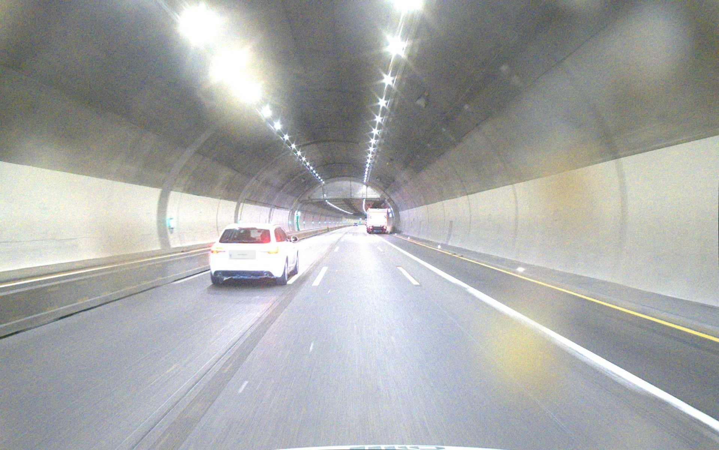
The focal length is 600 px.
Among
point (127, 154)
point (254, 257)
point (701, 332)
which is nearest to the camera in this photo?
point (701, 332)

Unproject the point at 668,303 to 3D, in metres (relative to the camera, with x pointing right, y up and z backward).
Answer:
(5.57, -1.45, -11.13)

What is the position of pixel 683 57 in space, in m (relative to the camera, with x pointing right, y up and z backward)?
(5.80, 2.83, -11.02)

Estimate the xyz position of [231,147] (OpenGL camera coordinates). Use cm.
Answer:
(-830, 439, -3762)

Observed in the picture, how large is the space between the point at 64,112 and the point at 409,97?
1544 centimetres

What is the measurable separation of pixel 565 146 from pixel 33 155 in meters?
16.0

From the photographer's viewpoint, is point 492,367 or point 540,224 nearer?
point 492,367

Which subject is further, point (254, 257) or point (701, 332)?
point (254, 257)

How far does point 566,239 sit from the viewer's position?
63.1 feet

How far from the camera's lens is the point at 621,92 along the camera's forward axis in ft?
44.3

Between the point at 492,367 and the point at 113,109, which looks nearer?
the point at 492,367

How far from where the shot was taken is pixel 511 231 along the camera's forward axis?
1023 inches

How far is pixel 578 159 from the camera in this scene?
1760cm

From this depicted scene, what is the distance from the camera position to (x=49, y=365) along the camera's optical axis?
21.2 ft

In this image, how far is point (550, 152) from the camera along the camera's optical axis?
19668 mm

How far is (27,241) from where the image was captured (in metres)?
18.4

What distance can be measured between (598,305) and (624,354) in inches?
177

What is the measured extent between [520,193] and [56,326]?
19.2 meters

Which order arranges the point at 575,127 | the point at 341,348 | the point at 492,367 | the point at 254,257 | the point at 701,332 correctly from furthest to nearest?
the point at 575,127 → the point at 254,257 → the point at 701,332 → the point at 341,348 → the point at 492,367

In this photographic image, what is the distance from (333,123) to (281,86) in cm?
1286

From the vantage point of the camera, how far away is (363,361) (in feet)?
22.0

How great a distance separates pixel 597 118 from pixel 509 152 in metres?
8.51

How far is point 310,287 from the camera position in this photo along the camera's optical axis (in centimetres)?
1415
